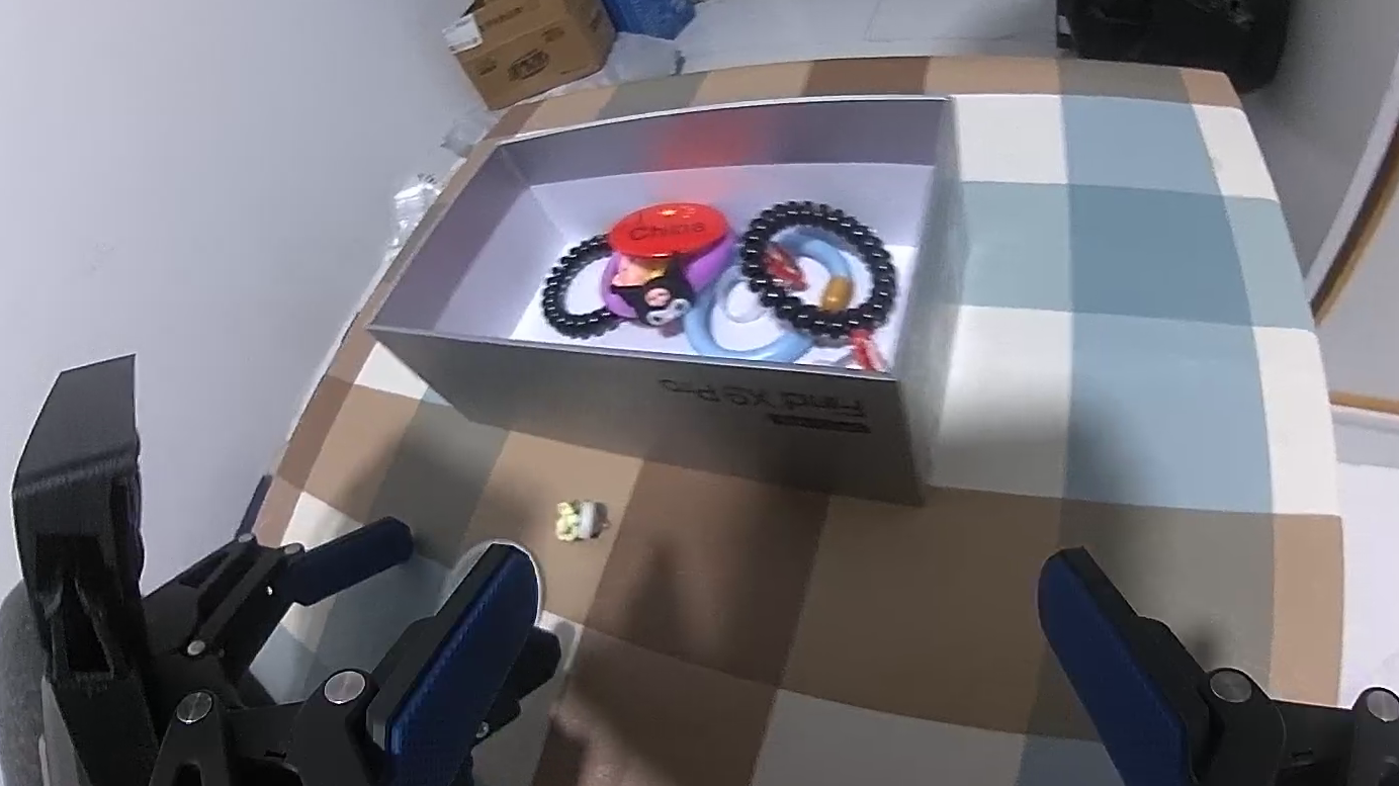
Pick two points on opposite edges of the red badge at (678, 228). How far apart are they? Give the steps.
Real size ≈ 4.2 cm
Endpoints: (608, 237), (726, 222)
Size in the image = √((726 - 608)² + (237 - 222)²) = 119 px
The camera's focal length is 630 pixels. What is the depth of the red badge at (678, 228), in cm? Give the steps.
Distance from the camera = focal length × real size / size in the image = 630 × 4.2 / 119 = 22.2 cm
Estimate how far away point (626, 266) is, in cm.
21.4
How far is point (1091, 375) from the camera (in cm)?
16.9
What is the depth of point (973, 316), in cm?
19.2
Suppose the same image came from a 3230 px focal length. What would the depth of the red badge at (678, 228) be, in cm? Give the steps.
Distance from the camera = focal length × real size / size in the image = 3230 × 4.2 / 119 = 114.0 cm
